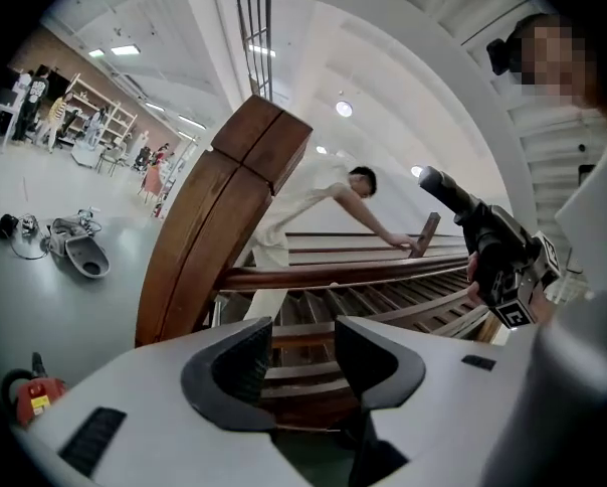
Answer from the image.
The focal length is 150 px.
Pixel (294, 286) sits 35.0 centimetres from the camera.
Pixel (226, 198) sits 24.5 centimetres from the camera.
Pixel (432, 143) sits 308.7 centimetres from the camera.
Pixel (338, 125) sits 424.9 centimetres from the camera.
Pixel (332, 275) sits 35.8 centimetres from the camera.
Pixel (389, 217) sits 193.6 centimetres from the camera.
